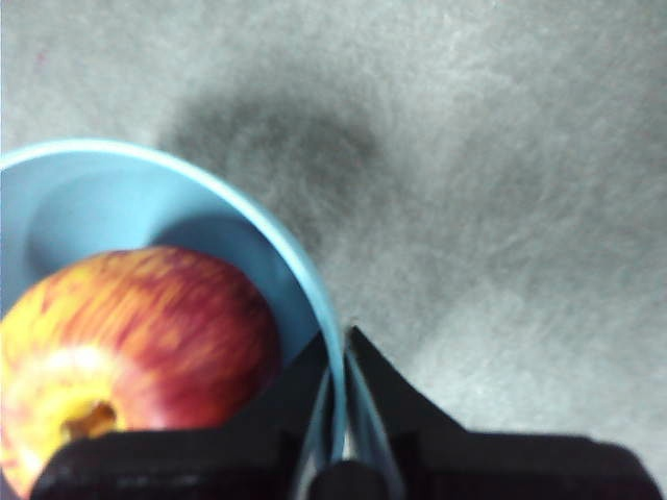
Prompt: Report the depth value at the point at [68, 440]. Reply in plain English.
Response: Its depth is about 113 millimetres.

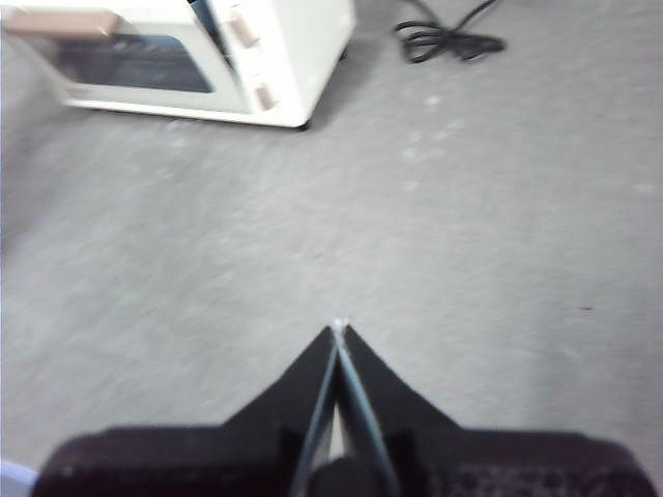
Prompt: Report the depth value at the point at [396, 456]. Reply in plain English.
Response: Its depth is about 66 millimetres.

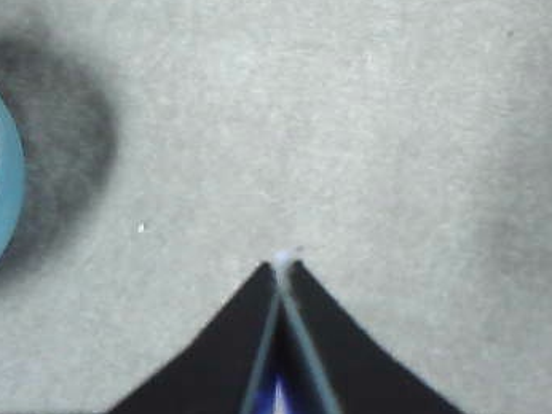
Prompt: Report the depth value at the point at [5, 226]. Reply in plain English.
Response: Its depth is about 272 millimetres.

